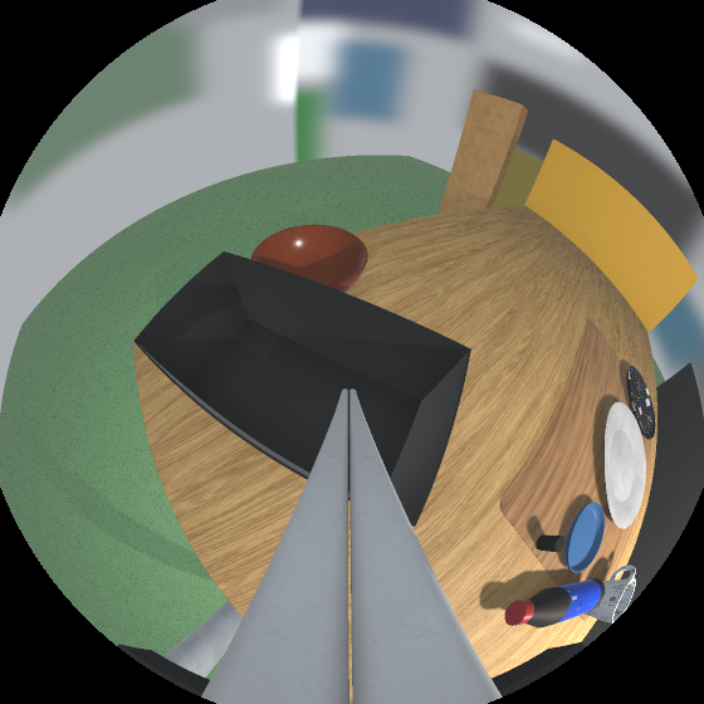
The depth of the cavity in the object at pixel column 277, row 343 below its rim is 9.7 centimeters.
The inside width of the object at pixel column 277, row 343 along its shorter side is 10.8 centimeters.
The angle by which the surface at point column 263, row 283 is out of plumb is 0°.
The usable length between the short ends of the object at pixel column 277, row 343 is 21.4 centimeters.
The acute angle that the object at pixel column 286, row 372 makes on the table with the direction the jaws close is 26°.
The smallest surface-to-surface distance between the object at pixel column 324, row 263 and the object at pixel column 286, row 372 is 1.6 centimeters.
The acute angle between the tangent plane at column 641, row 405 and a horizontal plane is 2°.
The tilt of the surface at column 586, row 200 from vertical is 0°.
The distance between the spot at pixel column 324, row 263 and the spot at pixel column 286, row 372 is 16.9 centimeters.
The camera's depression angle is 58°.
